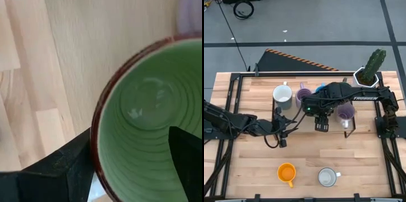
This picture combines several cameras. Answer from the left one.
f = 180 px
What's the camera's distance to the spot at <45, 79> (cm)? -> about 32.8 cm
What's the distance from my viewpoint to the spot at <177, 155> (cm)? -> about 9.2 cm
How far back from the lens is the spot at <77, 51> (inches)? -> about 6.8 in
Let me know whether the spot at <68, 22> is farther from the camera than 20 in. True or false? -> false
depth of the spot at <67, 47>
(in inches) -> about 6.8 in
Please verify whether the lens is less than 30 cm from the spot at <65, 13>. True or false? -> true
